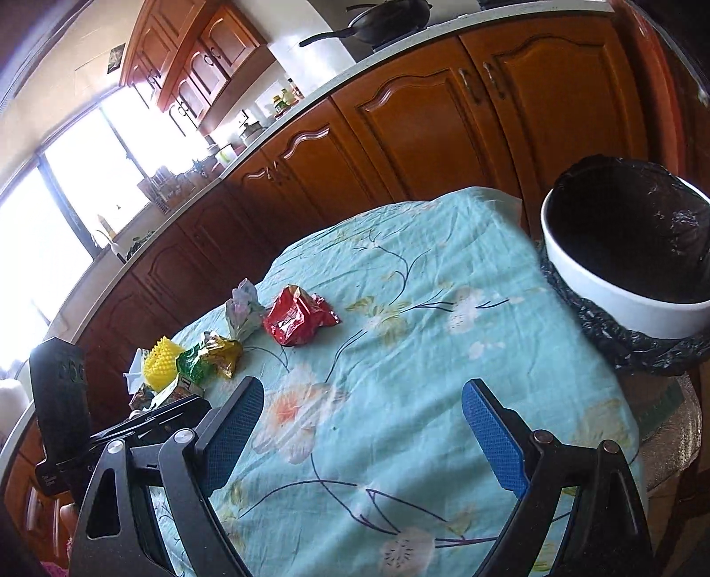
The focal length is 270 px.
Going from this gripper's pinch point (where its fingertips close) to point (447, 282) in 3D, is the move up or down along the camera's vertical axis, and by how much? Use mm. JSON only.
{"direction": "up", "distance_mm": 56}

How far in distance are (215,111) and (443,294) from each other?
1.998m

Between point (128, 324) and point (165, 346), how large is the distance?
3.174 feet

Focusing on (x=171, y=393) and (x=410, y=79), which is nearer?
(x=171, y=393)

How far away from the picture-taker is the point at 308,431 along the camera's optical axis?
0.643 feet

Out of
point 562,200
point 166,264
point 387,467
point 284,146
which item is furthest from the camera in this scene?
point 166,264

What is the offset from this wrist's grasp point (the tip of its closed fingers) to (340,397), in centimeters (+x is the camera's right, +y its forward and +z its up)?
(-1.7, 7.6, -3.6)

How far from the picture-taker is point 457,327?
7.60 inches

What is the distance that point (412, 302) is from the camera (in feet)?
0.784

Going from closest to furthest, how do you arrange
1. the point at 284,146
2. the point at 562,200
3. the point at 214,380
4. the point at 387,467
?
the point at 387,467 < the point at 562,200 < the point at 214,380 < the point at 284,146

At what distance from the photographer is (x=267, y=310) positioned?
1.270 feet

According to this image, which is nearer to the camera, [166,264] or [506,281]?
[506,281]

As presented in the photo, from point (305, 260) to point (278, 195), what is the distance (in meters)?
0.919

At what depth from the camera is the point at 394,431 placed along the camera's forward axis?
0.158m

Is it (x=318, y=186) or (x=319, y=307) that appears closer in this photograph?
(x=319, y=307)

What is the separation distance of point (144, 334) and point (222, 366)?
3.694 ft

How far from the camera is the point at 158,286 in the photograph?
108.0cm

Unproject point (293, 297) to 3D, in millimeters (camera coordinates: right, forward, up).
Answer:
(-76, 302, 8)

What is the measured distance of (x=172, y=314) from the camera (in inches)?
45.01

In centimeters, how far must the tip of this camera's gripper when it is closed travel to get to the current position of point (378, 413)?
6.1

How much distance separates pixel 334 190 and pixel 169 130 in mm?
1679

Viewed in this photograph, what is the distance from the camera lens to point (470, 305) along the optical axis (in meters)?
0.200

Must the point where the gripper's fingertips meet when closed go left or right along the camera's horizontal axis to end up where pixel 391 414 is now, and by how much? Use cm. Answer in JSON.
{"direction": "right", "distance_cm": 1.9}

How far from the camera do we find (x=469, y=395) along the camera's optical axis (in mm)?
105

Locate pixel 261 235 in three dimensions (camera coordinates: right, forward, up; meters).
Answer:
(-0.583, 1.501, 0.408)

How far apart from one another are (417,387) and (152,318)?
1386 millimetres

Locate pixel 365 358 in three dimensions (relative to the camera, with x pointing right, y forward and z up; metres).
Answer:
(0.004, 0.220, -0.044)
